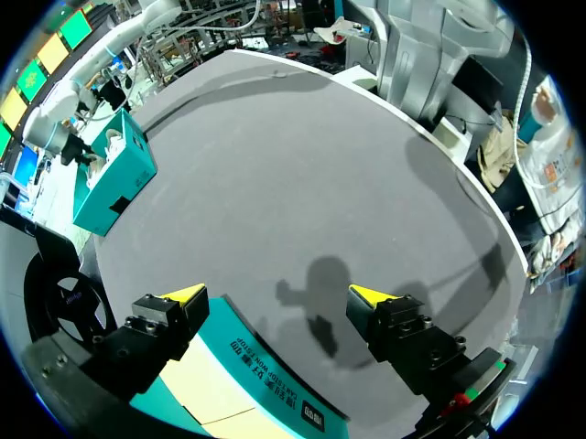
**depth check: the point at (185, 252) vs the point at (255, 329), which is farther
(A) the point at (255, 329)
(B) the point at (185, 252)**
B

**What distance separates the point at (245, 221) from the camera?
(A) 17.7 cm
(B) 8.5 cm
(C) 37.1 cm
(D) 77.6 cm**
C

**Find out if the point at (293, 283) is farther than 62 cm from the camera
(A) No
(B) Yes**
A

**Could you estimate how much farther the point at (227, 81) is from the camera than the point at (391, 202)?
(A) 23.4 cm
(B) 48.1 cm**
A

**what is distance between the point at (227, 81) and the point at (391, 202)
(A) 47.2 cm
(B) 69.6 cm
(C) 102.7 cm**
B

